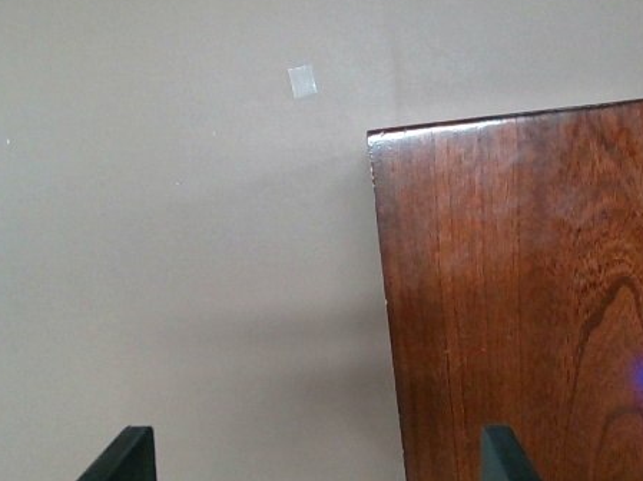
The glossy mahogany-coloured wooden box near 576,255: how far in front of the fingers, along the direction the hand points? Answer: 0.202 m
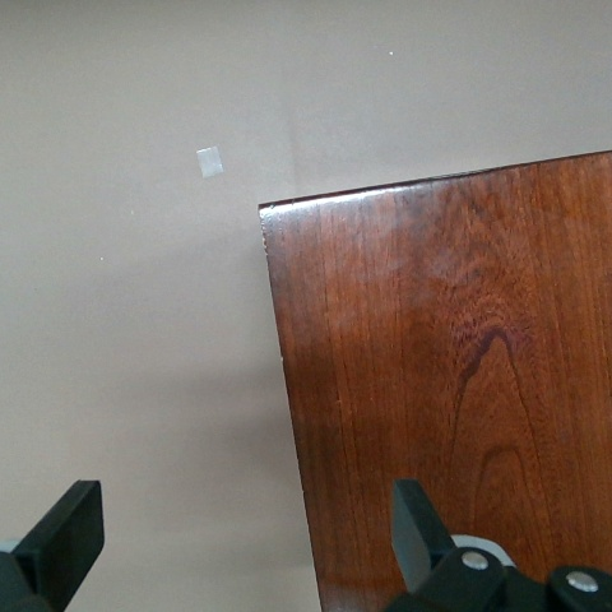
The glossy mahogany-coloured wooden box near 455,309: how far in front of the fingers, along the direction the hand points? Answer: 0.196 m
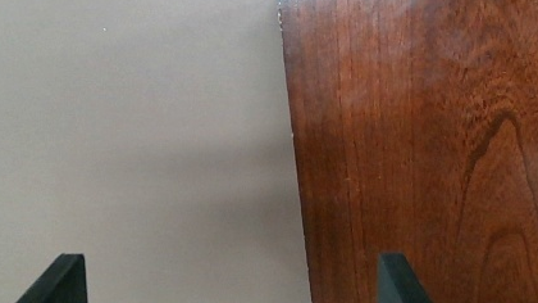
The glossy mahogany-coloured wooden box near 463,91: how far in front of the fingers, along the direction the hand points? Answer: 0.200 m
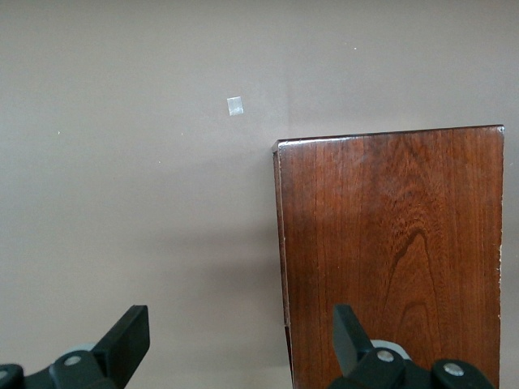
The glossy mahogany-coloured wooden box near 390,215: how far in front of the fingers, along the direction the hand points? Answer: 0.200 m
